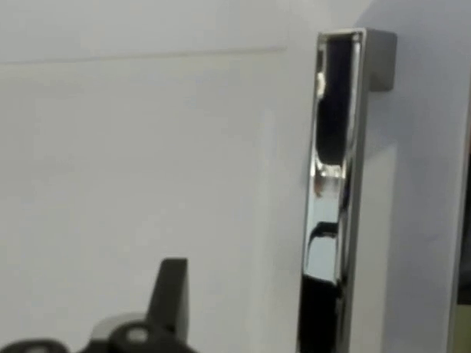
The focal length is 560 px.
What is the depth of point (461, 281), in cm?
28.8
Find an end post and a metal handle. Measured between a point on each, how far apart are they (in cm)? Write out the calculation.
End post: pixel (383, 62), depth ≈ 16.3 cm
Metal handle: pixel (327, 206), depth ≈ 14.9 cm
Gap in the image plane ≈ 4.6 cm
Depth gap = 16.3 − 14.9 = 1.4 cm
Straight-line distance = √(gap in the image plane² + depth gap²) = √(4.6² + 1.4²) = 4.8 cm
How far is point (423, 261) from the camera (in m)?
0.167
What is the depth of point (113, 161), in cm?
22.4
